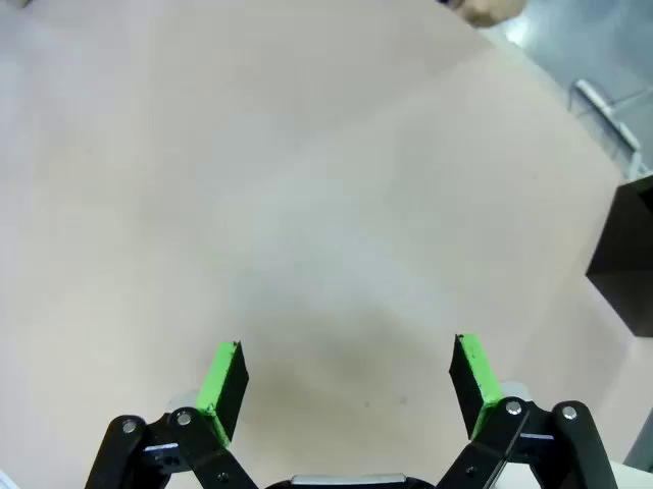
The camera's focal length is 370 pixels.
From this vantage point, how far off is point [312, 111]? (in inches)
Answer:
10 inches
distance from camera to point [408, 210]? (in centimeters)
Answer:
27 centimeters
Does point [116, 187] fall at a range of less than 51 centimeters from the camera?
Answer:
Yes
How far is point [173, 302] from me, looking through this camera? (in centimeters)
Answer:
24 centimeters
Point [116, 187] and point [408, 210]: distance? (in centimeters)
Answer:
22 centimeters
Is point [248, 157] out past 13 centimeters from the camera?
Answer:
Yes
